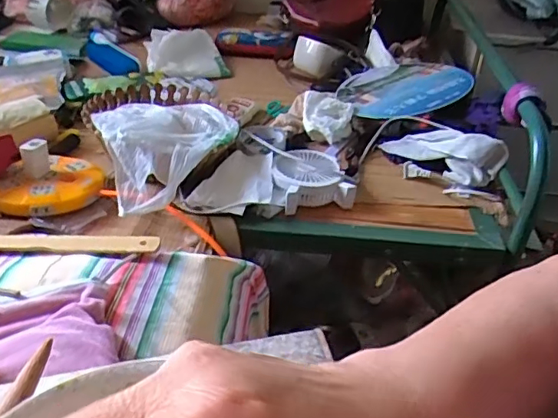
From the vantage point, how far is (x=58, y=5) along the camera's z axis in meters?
1.546

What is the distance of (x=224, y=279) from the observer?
2.226 feet

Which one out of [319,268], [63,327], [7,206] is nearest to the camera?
[63,327]

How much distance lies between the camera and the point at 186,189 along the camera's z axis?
873mm

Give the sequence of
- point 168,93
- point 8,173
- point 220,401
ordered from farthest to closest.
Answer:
point 168,93 > point 8,173 > point 220,401

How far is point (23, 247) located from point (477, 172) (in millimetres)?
693

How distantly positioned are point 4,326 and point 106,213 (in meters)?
0.277

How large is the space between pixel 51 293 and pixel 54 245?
102 millimetres

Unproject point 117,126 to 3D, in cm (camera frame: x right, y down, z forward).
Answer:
(-24.5, -12.6, 82.5)

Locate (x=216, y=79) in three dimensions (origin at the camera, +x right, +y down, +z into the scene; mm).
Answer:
(-152, -314, 1310)

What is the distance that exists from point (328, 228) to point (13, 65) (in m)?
0.788

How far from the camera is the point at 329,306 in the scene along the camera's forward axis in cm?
126.4

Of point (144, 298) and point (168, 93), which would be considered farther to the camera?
point (168, 93)

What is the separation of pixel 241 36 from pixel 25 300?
1.011 m

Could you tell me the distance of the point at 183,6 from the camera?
5.161 feet

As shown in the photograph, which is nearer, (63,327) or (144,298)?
(63,327)

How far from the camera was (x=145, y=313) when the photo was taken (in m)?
0.583

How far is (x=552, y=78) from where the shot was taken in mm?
1320

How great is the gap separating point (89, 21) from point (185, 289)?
114.3 centimetres

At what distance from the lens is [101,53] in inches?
53.35

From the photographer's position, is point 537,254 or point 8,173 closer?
point 8,173

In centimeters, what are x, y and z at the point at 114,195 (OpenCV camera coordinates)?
(-24.4, -2.0, 81.0)

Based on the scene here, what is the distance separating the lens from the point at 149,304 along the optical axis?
1.948 ft
